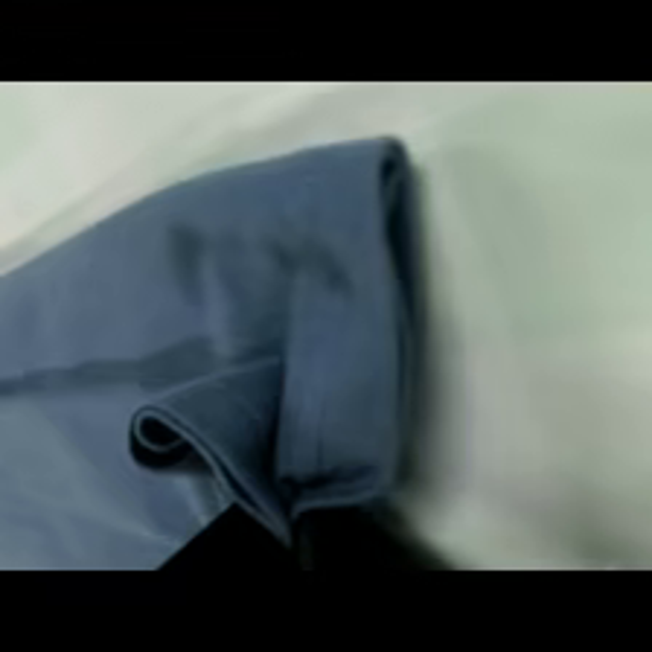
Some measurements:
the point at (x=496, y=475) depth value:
146 millimetres
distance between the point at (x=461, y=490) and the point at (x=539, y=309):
50 millimetres
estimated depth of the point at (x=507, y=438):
141 millimetres
